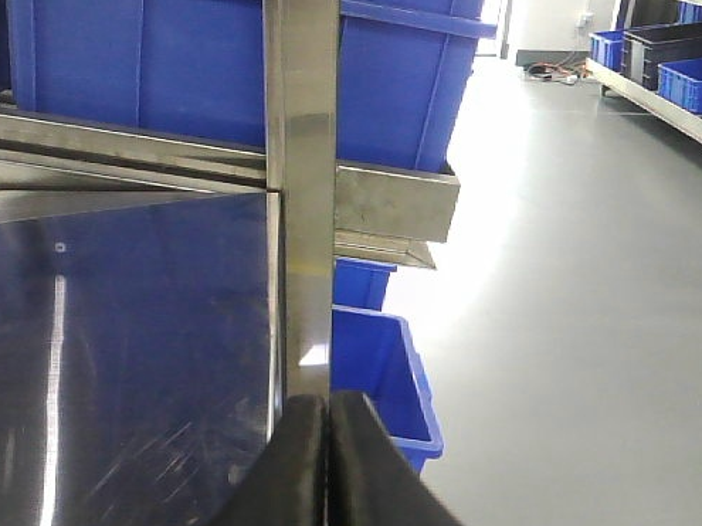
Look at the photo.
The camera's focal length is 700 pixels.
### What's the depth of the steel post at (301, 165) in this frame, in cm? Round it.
The depth is 64 centimeters.

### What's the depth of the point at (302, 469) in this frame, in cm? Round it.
The depth is 9 centimeters.

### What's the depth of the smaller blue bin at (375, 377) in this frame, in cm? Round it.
The depth is 131 centimeters.

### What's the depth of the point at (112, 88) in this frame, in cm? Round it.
The depth is 70 centimeters.

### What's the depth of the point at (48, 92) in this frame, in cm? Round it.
The depth is 70 centimeters.

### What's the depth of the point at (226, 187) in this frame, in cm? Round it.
The depth is 68 centimeters.

